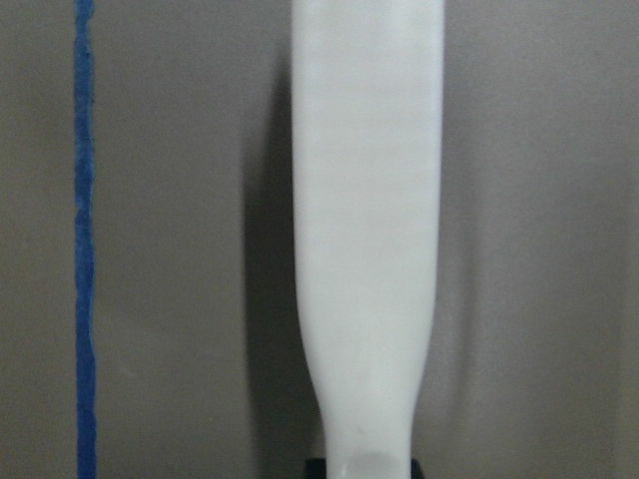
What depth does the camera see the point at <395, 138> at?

11.7 cm.

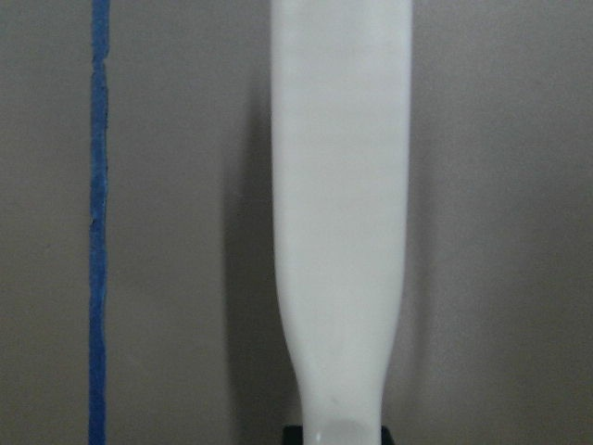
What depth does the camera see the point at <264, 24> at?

22.8 cm.

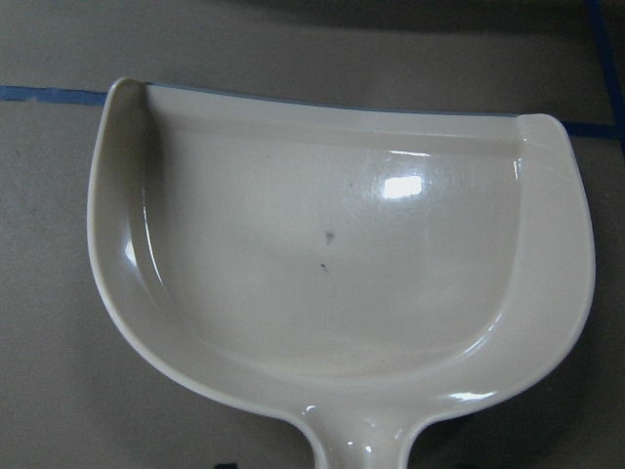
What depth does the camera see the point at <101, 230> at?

22.0 cm.

